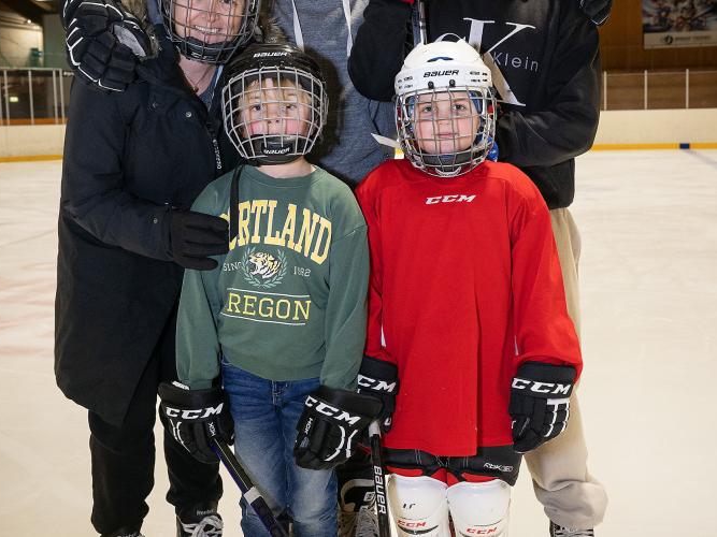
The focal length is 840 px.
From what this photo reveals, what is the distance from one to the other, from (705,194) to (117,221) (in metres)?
7.02

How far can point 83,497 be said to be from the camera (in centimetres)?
212

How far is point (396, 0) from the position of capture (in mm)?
1498

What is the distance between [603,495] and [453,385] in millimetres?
506

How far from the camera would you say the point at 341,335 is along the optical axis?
1.42 meters

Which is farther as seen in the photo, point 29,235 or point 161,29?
point 29,235

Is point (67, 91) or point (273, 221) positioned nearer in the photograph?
point (273, 221)

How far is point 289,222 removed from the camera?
143cm

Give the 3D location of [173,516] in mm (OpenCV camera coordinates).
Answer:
(-445, 596, 2015)

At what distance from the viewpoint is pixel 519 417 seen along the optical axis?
4.76 ft

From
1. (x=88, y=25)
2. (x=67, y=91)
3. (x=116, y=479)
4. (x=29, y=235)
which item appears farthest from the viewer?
(x=67, y=91)

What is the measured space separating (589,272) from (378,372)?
332 centimetres

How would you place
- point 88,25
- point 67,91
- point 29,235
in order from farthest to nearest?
point 67,91
point 29,235
point 88,25

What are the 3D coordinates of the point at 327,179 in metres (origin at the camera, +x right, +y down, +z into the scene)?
(-0.05, -0.16, 1.47)

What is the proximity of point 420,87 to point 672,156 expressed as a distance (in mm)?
11380

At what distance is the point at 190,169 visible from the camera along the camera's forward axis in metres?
1.60

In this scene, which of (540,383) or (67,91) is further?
(67,91)

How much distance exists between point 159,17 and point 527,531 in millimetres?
1377

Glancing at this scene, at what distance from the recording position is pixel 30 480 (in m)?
2.20

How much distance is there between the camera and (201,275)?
1472 mm

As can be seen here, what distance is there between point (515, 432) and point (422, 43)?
2.47 ft

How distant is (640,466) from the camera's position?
2270 millimetres

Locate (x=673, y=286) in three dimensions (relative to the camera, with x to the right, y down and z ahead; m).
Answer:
(1.58, 0.09, 4.24)
